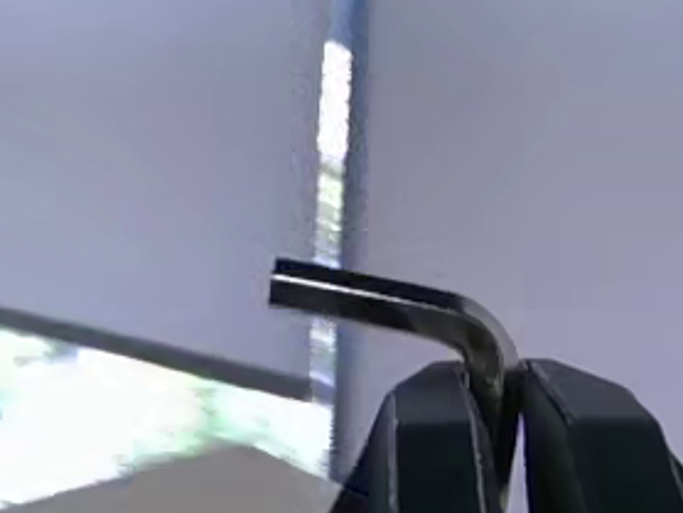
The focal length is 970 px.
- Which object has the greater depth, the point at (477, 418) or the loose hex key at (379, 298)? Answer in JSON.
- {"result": "loose hex key at (379, 298)"}
